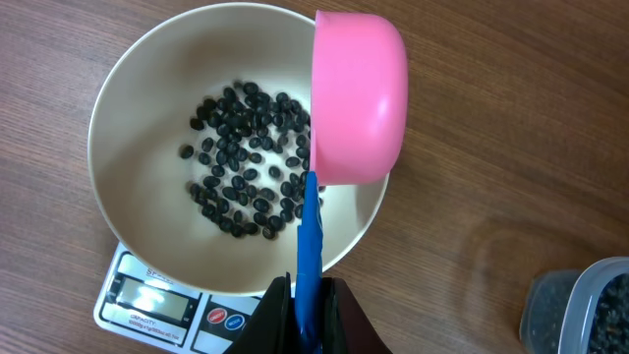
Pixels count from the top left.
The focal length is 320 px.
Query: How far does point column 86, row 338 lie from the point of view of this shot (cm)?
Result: 25 centimeters
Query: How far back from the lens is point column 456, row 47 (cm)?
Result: 31 centimeters
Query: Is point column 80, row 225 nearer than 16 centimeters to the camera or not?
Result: No
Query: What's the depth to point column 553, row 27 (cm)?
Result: 33 centimeters
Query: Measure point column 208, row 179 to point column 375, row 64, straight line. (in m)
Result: 0.16 meters
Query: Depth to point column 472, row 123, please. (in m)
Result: 0.30 meters
